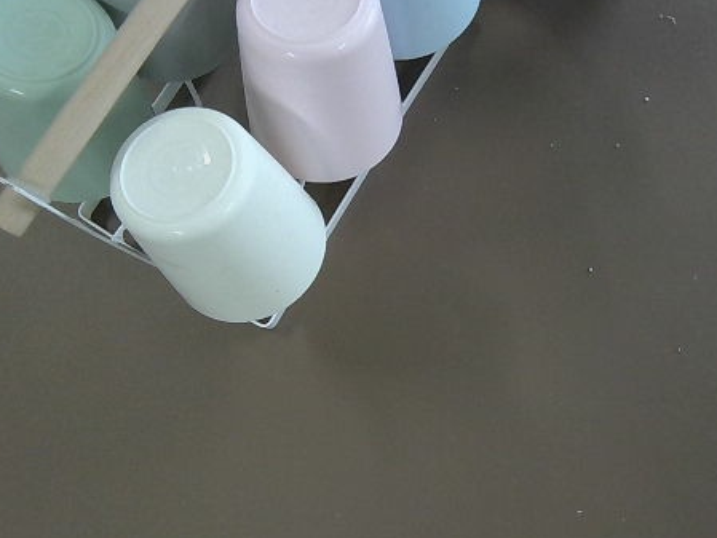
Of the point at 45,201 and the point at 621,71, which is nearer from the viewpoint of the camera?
the point at 45,201

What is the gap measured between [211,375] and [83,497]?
95 millimetres

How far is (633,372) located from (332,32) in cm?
25.6

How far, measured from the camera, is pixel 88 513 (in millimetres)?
424

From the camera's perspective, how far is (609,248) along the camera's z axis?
0.424m

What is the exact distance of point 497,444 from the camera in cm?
41.2

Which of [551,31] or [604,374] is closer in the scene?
[604,374]

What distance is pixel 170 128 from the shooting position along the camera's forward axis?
28.6 centimetres

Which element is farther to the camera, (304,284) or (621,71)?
(621,71)

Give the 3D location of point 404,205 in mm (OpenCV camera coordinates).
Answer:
(27, -38, 438)

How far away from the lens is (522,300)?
0.423 meters

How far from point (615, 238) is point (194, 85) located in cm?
27.0

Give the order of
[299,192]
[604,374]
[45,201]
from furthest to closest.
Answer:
[604,374]
[299,192]
[45,201]

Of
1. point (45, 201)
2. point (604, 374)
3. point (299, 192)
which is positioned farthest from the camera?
point (604, 374)

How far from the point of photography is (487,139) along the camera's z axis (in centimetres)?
44.0

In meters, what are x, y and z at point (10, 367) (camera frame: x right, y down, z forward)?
(-0.198, 0.056, 0.441)

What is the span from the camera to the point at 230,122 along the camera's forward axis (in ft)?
0.941

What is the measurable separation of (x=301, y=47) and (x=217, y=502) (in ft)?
0.847

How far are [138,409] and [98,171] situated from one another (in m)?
0.161

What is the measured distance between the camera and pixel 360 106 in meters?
0.315

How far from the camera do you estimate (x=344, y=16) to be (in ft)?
0.944

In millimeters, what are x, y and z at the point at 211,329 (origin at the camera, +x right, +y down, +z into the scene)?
(-84, 35, 435)

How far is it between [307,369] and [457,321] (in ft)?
0.295
